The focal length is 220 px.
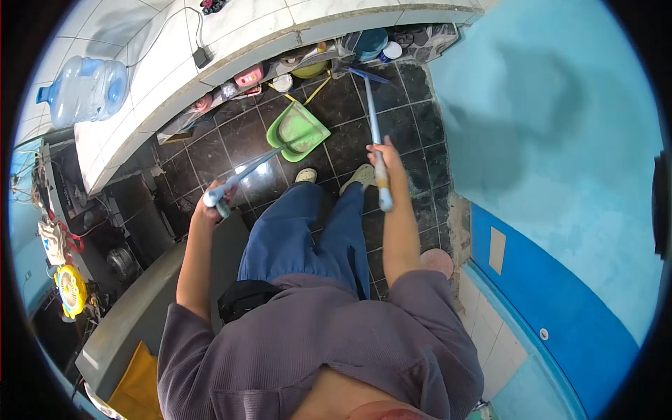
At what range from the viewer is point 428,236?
1.544m

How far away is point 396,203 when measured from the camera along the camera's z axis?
489 millimetres

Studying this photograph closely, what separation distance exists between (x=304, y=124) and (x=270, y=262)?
0.881m

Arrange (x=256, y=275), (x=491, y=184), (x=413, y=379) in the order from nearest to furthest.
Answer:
1. (x=413, y=379)
2. (x=256, y=275)
3. (x=491, y=184)

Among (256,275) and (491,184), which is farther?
(491,184)

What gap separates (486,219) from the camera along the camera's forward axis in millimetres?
1187

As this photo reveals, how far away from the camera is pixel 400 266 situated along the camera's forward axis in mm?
411

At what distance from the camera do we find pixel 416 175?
1.379m

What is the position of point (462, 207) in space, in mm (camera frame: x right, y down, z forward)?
(909, 21, 1430)

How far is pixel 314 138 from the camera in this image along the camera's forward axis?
117.3 cm

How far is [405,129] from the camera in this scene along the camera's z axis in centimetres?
126.3

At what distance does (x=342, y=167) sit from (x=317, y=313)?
1.128m

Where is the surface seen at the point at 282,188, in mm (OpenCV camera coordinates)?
(-366, -102, 1318)

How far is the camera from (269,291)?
0.355 metres

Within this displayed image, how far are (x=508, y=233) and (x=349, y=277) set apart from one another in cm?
101.9

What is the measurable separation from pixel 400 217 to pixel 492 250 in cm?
120.4

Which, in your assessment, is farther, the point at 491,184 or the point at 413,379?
the point at 491,184

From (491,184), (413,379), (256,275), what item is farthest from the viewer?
(491,184)

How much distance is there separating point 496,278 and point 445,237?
1.804 ft

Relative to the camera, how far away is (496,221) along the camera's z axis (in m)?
1.074

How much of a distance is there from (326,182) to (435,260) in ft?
3.643

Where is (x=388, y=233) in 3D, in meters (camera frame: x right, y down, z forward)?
(0.105, 0.061, 0.466)

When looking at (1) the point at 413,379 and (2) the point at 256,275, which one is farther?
(2) the point at 256,275
